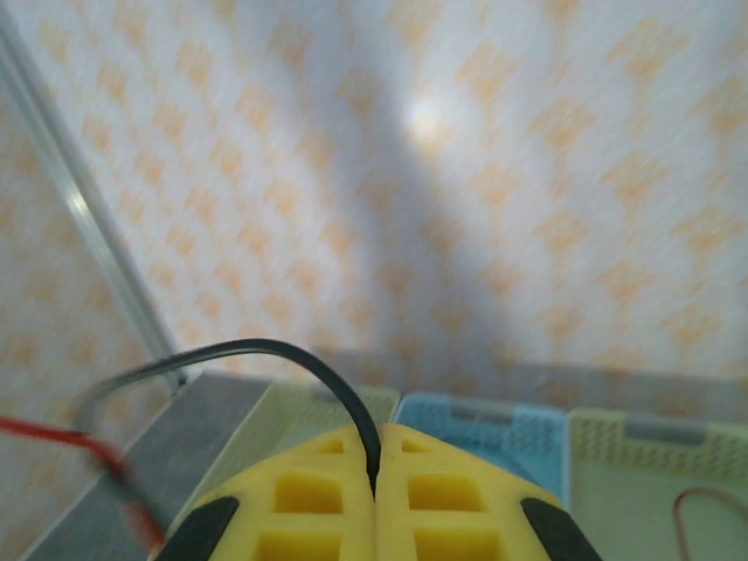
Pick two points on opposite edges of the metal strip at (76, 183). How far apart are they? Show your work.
Actual span ≈ 5.0 cm
Edge pixels: (59, 192), (89, 177)
Span in pixels = √((89 − 59)² + (192 − 177)²) = 34 px
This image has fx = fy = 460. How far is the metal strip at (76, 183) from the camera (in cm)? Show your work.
Distance from the camera = focal length × actual span ÷ span in pixels = 460 × 5.0 ÷ 34 = 67.6 cm
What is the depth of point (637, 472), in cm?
54.7
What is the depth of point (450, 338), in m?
0.657
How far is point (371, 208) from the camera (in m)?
0.592
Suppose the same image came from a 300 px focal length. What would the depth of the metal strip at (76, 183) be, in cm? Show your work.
Distance from the camera = focal length × actual span ÷ span in pixels = 300 × 5.0 ÷ 34 = 44.1 cm
